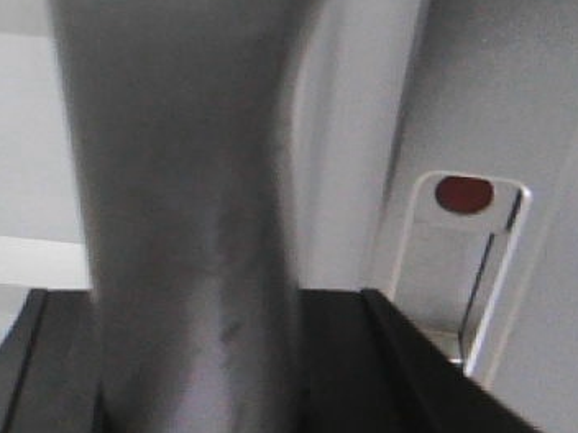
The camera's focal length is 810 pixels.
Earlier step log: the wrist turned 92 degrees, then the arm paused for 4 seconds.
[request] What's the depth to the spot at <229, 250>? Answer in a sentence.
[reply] The camera sees the spot at <229, 250> at a depth of 7.3 cm.
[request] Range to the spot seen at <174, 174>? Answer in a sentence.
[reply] The estimated depth of the spot seen at <174, 174> from the camera is 6.6 cm.
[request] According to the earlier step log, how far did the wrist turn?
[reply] The wrist turned 92 degrees.
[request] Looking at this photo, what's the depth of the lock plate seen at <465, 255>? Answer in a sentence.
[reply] From the viewpoint of this photo, the lock plate seen at <465, 255> is 20.8 cm away.
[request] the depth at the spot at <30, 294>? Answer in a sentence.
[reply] The spot at <30, 294> appears at a camera distance of 10.2 cm.
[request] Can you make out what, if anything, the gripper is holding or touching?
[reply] No, it's unclear
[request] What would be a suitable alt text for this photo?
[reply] A blurry grey upright shape in front of pale panels, with a rounded white-edged fitting bearing a dark red oval on the right.
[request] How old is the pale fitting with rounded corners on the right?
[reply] Can't tell from the photo
